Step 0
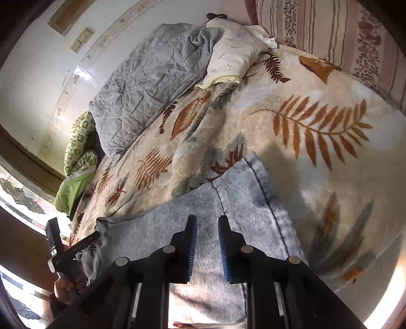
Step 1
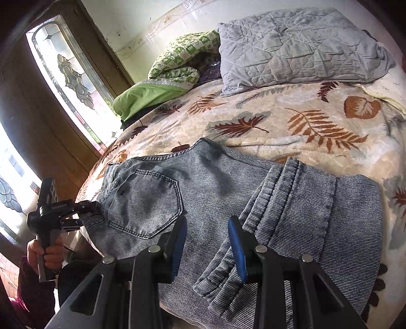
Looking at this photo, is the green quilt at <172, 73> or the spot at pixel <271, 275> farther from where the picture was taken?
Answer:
the green quilt at <172, 73>
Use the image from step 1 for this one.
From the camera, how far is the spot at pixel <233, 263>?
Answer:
12.9 cm
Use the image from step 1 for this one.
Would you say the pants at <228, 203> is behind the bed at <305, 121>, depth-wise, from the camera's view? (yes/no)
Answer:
no
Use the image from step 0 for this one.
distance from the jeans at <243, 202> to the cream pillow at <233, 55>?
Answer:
37.3 cm
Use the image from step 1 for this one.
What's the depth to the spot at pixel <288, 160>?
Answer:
15.7 cm
